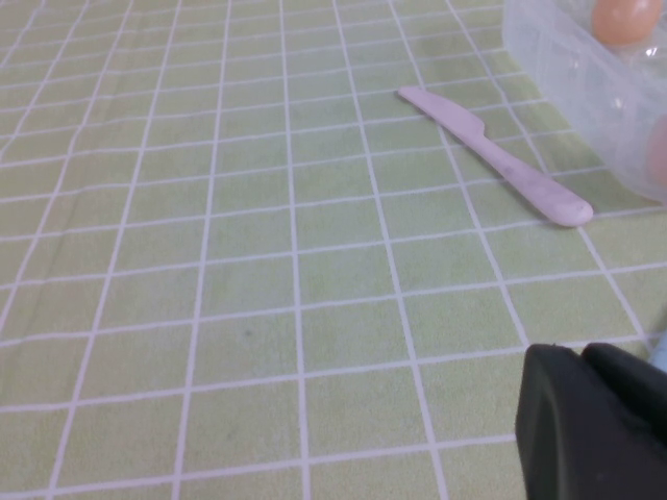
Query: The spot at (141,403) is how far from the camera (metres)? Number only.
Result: 0.282
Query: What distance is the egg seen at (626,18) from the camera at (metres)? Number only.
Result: 0.445
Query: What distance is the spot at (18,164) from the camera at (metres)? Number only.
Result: 0.447
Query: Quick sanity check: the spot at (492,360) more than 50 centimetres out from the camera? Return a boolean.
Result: False
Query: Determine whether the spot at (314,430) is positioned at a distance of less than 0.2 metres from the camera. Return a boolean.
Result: False
